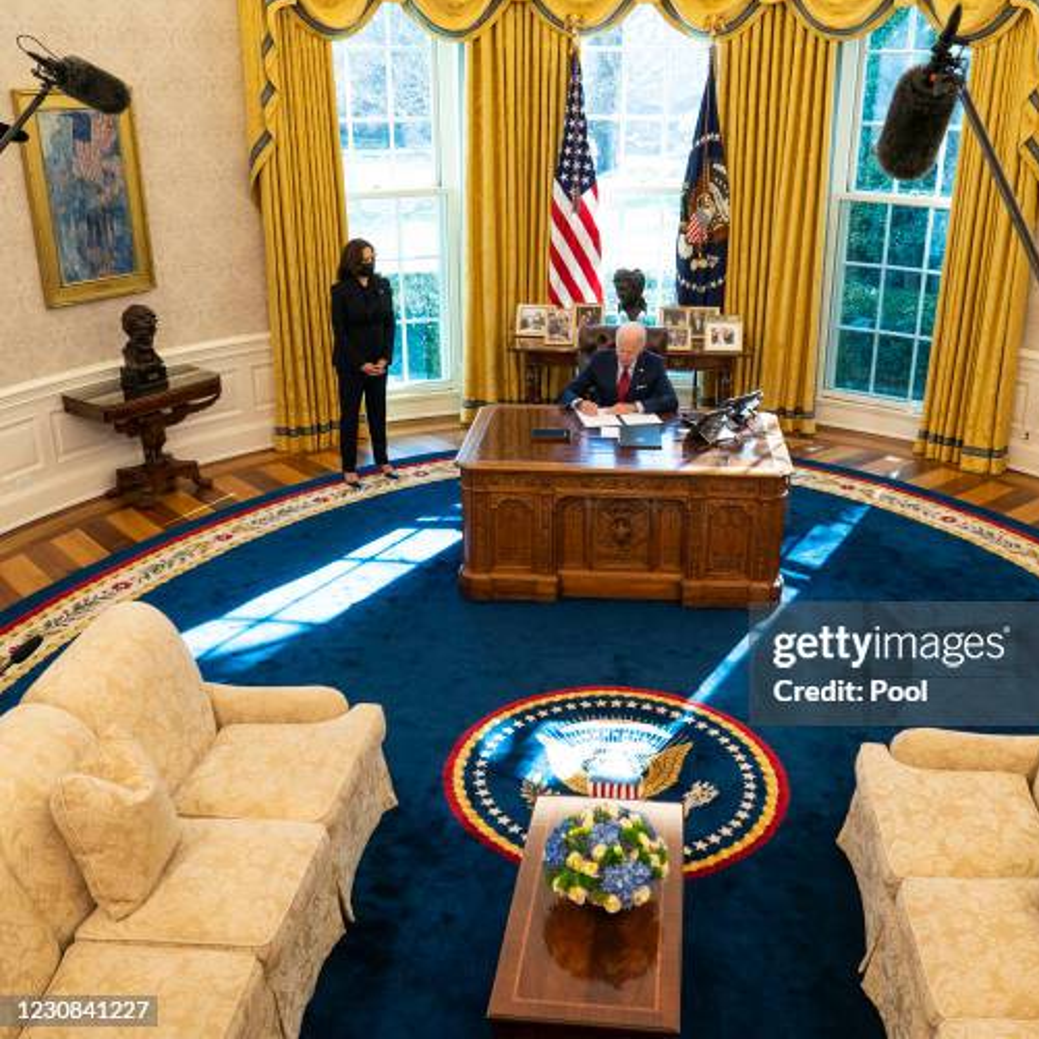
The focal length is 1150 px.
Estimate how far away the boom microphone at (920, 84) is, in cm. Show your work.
Opposite edges: (959, 4), (893, 178)
Real span parallel to the image plane: about 29.1 cm
Apparent span = sqrt((959 - 893)^2 + (178 - 4)^2) = 186 px
Depth = focal length * real span / apparent span = 1150 * 29.1 / 186 = 179.9 cm
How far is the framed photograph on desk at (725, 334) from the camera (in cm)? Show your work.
Opposite edges: (704, 334), (743, 334)
Real span parallel to the image plane: about 28.9 cm
Apparent span = 743 - 704 = 39 px
Depth = focal length * real span / apparent span = 1150 * 28.9 / 39 = 852.2 cm
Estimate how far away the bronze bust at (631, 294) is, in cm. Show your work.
Opposite edges: (628, 268), (631, 321)
Real span parallel to the image plane: about 37.7 cm
Apparent span = sqrt((631 - 628)^2 + (321 - 268)^2) = 53 px
Depth = focal length * real span / apparent span = 1150 * 37.7 / 53 = 818.0 cm
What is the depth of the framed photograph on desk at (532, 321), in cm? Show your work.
Opposite edges: (532, 303), (532, 338)
Real span parallel to the image plane: about 25.4 cm
Apparent span = 338 - 303 = 35 px
Depth = focal length * real span / apparent span = 1150 * 25.4 / 35 = 834.6 cm
